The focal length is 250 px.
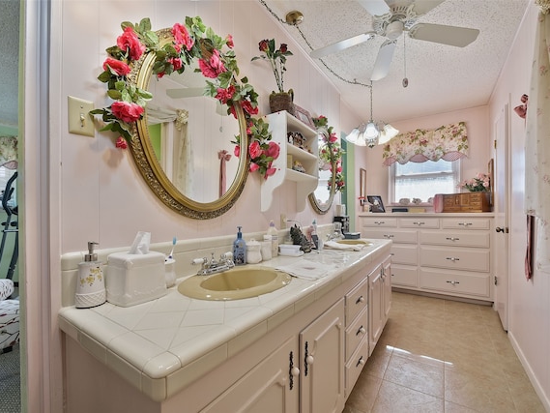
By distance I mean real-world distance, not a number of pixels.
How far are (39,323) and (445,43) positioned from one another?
7.56 feet

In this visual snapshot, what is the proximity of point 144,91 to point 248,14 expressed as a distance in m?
1.08

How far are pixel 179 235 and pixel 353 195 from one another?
2836 millimetres

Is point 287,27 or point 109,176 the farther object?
point 287,27

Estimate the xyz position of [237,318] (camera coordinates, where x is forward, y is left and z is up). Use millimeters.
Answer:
(675, 99, -298)

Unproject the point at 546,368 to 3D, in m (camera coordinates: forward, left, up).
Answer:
(1.39, -1.54, -0.92)

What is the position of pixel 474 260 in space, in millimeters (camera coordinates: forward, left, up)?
(2860, -2297, -623)

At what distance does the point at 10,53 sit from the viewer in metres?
1.76

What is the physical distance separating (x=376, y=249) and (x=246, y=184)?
1063 mm

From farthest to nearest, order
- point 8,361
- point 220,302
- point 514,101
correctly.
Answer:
point 514,101, point 8,361, point 220,302

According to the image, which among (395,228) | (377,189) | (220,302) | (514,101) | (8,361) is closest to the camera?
(220,302)

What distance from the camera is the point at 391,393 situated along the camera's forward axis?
5.10 feet

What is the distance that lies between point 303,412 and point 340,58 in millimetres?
2585

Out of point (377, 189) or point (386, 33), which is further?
point (377, 189)

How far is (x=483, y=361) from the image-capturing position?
1.85 meters

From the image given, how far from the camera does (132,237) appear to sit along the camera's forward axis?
3.25 ft

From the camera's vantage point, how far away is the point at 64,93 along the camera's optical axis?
0.83 metres

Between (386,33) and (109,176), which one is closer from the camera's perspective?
(109,176)

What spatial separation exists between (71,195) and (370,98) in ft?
10.6

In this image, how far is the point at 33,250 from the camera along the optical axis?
780mm

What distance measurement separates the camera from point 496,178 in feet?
8.70

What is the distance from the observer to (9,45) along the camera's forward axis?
1.69 meters

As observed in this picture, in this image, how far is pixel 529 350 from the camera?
1671 mm
